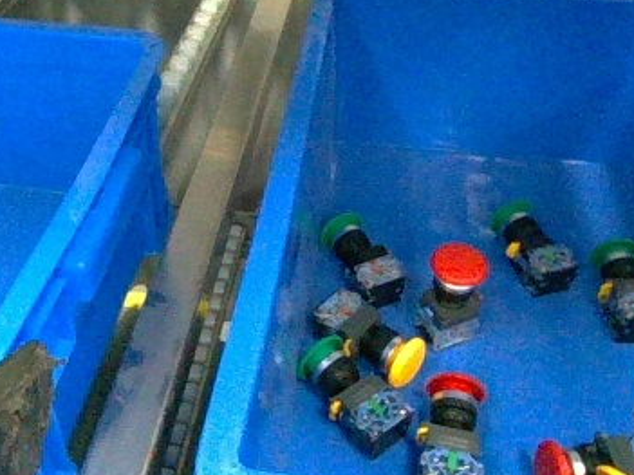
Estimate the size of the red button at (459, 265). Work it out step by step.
Actual span ≈ 4.4 cm
Endpoints: (430, 265), (488, 265)
Span in pixels = 488 - 430 = 58 px
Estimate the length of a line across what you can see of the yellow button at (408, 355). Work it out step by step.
Actual span ≈ 3.6 cm
Endpoints: (394, 385), (417, 338)
Span in pixels = √((417 - 394)² + (385 - 338)²) = 52 px
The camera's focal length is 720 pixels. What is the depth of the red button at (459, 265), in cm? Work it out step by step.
Distance from the camera = focal length × actual span / span in pixels = 720 × 4.4 / 58 = 54.6 cm
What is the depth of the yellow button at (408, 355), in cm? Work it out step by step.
Distance from the camera = focal length × actual span / span in pixels = 720 × 3.6 / 52 = 49.8 cm
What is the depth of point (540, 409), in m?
0.487
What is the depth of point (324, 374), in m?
0.475
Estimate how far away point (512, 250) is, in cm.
59.3
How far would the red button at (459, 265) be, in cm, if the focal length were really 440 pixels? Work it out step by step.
Distance from the camera = focal length × actual span / span in pixels = 440 × 4.4 / 58 = 33.4 cm
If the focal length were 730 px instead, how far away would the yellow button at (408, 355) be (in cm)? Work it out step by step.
Distance from the camera = focal length × actual span / span in pixels = 730 × 3.6 / 52 = 50.5 cm
